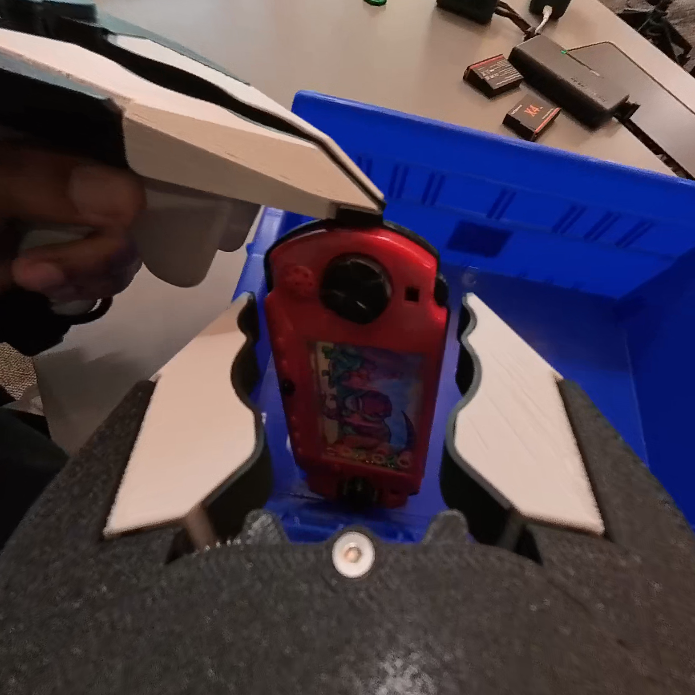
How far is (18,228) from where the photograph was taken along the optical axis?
132 mm

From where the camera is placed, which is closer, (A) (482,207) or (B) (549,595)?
(B) (549,595)

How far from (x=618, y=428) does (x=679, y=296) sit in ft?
0.332

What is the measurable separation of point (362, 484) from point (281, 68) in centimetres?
39.7

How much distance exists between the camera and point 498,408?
81mm

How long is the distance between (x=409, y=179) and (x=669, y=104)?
42.9cm

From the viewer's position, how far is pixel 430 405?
133mm

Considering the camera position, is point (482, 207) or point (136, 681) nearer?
point (136, 681)

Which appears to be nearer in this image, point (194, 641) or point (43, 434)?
point (194, 641)

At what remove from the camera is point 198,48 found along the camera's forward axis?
0.348 meters

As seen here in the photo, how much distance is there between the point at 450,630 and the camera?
0.152 ft

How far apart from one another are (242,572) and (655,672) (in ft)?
0.176

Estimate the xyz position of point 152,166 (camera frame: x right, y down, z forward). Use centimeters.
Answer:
(-4.7, -4.4, 8.7)

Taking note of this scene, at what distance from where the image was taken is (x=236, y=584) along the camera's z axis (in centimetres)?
5.2

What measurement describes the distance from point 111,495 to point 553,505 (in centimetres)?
7.8

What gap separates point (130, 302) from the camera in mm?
246

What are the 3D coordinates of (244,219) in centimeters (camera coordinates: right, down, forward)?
(-3.8, -4.9, 13.5)

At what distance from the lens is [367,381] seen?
0.423 ft

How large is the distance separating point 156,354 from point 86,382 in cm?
4.0

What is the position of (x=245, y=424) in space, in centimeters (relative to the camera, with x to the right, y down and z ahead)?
(-2.2, 1.6, 8.0)

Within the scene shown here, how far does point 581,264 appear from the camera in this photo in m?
0.258
